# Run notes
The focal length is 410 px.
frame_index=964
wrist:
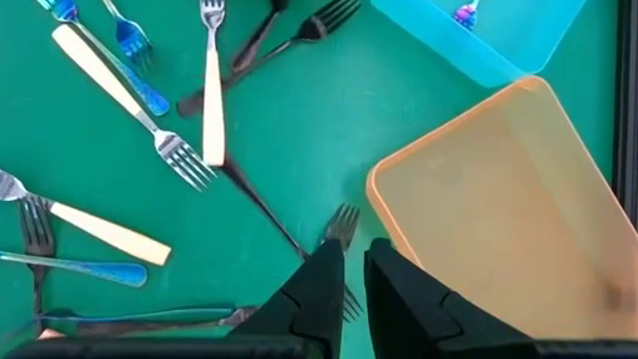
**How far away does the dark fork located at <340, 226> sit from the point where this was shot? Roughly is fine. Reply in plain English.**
Relative to the camera, the dark fork located at <340, 226> sits at a depth of 0.40 m.

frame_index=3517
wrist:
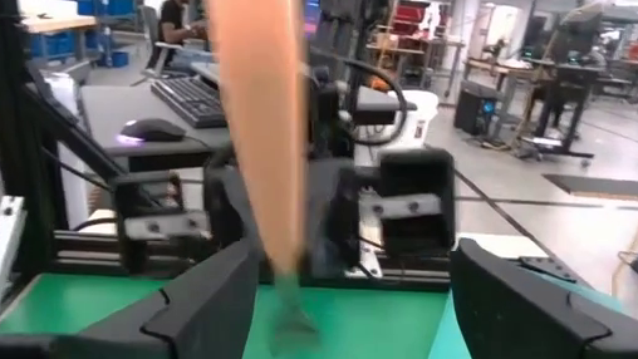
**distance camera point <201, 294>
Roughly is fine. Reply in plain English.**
Seen from the camera, point <201, 294> lies at a depth of 0.07 m.

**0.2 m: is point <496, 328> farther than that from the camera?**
No

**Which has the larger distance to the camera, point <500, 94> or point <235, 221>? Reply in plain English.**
In this photo, of point <500, 94> and point <235, 221>, the more distant one is point <500, 94>.

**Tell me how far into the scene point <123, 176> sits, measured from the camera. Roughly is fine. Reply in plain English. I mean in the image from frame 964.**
From where the picture was taken, point <123, 176> is about 0.38 m away.

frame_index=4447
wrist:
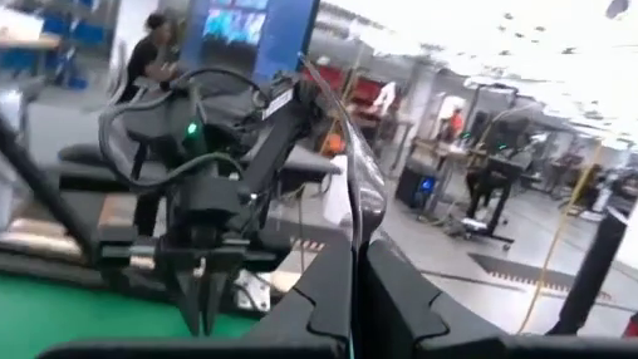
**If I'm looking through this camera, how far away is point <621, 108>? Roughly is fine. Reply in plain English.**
Point <621, 108> is at a depth of 4.55 m.

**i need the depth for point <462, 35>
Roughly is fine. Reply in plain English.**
The camera is separated from point <462, 35> by 4.54 m.

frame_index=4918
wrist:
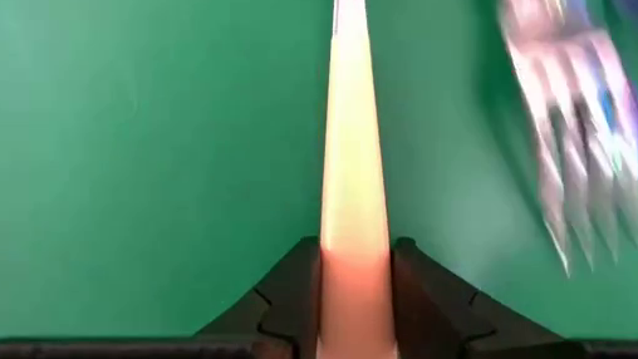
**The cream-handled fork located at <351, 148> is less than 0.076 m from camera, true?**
No

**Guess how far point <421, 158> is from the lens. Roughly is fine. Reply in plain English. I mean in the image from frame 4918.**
The z-distance from the camera to point <421, 158> is 0.12 m.

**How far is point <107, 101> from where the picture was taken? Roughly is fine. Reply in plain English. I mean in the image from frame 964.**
Looking through the camera, point <107, 101> is about 0.39 m away.

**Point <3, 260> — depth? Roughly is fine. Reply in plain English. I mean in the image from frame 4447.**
The camera depth at point <3, 260> is 0.56 m.

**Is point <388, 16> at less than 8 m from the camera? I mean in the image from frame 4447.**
Yes

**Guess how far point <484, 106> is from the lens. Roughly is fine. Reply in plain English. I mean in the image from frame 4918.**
The camera sees point <484, 106> at a depth of 0.12 m.

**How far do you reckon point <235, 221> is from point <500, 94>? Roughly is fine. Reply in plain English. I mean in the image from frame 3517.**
Straight-line distance, point <235, 221> to point <500, 94>: 4.88 m.

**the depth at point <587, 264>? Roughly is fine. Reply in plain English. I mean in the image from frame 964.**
Point <587, 264> sits 0.43 m from the camera.

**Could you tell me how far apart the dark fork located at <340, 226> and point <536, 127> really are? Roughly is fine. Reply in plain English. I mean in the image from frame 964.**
The dark fork located at <340, 226> and point <536, 127> sit about 0.21 m from each other.

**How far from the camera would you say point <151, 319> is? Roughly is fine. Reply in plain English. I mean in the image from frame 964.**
Measured from the camera, point <151, 319> is 0.38 m away.

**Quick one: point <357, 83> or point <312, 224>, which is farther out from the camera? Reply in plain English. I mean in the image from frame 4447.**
Measured from the camera, the farther of point <312, 224> and point <357, 83> is point <357, 83>.

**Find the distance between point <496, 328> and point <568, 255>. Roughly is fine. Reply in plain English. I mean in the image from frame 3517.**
A straight line from point <496, 328> to point <568, 255> would be 2.87 m long.

